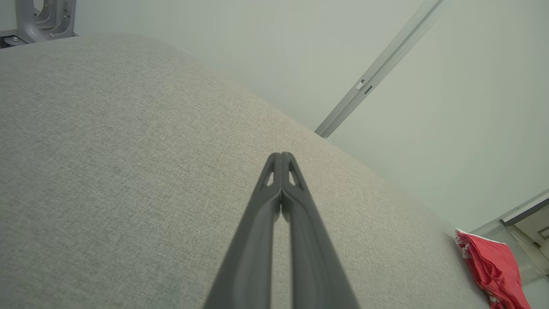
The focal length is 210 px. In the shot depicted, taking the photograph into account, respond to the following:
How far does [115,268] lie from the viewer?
14.5 centimetres

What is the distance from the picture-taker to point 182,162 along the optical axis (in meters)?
0.230

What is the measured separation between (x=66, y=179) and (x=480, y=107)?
1.091 metres

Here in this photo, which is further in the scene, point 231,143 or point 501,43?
point 501,43

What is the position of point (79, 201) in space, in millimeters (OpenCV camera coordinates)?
(-152, 43, 157)

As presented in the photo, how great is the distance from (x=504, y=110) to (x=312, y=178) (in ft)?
2.906

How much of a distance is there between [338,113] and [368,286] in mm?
642

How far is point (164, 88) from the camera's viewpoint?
1.003ft

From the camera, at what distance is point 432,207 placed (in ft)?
3.291

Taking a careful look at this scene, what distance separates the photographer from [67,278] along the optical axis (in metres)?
0.129

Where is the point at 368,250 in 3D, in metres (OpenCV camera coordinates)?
(0.132, 0.145, 0.291)

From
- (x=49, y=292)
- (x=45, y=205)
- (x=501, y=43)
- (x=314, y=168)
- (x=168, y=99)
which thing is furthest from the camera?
(x=501, y=43)

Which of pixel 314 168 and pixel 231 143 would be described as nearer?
pixel 231 143

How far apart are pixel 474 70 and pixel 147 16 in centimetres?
110.8

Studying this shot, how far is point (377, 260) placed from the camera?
0.943ft

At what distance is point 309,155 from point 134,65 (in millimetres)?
318

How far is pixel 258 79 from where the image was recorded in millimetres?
762

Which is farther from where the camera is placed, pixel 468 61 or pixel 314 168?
pixel 468 61

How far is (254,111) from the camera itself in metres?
0.399

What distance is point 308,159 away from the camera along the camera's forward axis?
0.374m

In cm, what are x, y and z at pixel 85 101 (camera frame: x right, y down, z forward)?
(-20.5, -5.0, 21.9)

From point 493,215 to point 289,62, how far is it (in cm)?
124.3

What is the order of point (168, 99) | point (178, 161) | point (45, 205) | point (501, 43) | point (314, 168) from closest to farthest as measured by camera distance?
point (45, 205), point (178, 161), point (168, 99), point (314, 168), point (501, 43)
